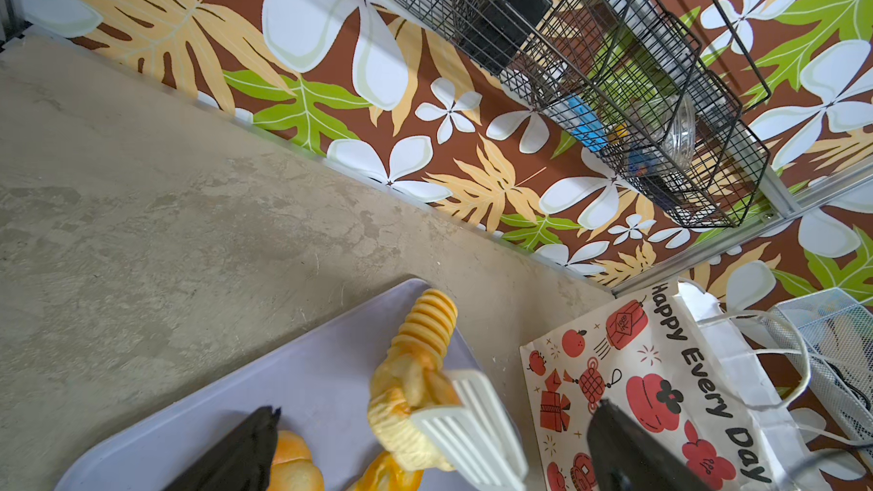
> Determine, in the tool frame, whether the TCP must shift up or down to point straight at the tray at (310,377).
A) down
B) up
A
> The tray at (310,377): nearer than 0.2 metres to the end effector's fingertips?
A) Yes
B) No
B
